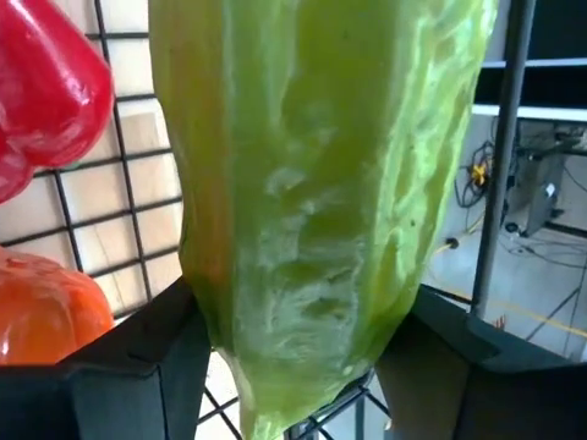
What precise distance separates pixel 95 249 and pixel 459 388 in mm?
161

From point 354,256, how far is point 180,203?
0.485 ft

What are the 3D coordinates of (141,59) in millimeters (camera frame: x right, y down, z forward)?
(-66, -70, 168)

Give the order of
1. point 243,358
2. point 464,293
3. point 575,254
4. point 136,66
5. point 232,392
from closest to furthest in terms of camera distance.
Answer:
point 243,358
point 136,66
point 232,392
point 464,293
point 575,254

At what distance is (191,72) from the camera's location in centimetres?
5.8

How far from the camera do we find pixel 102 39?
155 millimetres

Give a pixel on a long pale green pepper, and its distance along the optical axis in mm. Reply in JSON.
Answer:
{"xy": [310, 208], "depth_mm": 64}

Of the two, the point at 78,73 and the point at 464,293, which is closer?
the point at 78,73

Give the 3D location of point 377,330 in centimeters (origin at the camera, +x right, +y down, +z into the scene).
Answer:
(1.6, 2.2, 8.1)

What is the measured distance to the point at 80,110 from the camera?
10.1 centimetres

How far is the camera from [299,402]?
0.301 ft

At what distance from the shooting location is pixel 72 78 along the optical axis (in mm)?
97

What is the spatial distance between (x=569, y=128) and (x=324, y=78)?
120.03 inches

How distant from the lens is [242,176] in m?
0.060

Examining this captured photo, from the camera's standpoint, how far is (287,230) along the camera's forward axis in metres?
0.066

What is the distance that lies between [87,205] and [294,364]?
5.11 inches

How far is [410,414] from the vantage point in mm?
81

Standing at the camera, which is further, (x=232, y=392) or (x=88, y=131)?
(x=232, y=392)
